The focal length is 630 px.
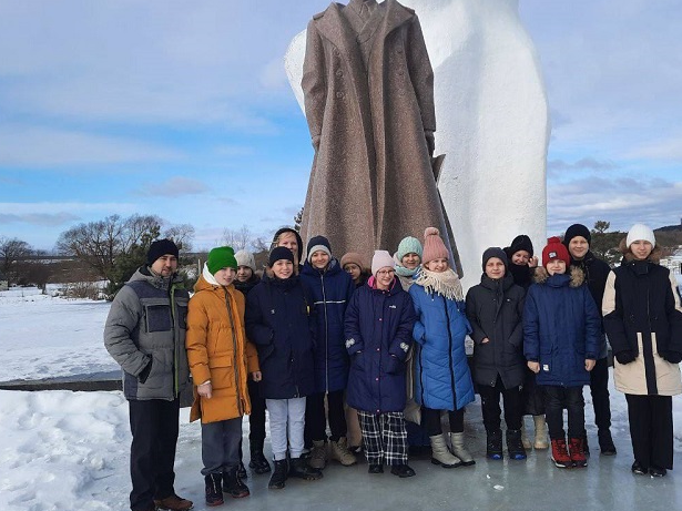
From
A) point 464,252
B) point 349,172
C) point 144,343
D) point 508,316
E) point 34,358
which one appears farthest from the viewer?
point 464,252

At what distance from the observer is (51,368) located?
7.33 metres

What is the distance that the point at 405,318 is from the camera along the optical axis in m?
3.79

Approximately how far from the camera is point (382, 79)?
477 cm

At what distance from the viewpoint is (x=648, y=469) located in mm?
3605

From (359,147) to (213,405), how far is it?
2259mm

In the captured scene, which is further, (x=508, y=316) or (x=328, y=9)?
(x=328, y=9)

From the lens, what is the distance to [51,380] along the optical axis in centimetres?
602

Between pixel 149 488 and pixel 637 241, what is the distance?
305cm

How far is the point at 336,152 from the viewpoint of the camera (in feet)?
15.9

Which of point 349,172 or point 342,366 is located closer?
point 342,366

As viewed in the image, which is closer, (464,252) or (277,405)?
(277,405)

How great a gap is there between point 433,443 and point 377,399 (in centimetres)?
52

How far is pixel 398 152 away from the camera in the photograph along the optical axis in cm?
484

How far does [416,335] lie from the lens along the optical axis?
382 cm

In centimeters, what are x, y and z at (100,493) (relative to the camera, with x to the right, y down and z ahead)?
(-135, 134, 365)

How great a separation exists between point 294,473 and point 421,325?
117cm

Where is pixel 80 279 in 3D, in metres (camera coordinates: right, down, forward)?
(-13.05, 1.21, 32.35)

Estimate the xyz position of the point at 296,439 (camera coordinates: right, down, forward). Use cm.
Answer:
(-26, 110, 381)

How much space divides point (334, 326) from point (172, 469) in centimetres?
121

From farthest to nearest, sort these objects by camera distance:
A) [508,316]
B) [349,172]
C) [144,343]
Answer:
[349,172] > [508,316] > [144,343]

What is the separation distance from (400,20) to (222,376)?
303cm

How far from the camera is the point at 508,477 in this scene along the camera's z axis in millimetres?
3633
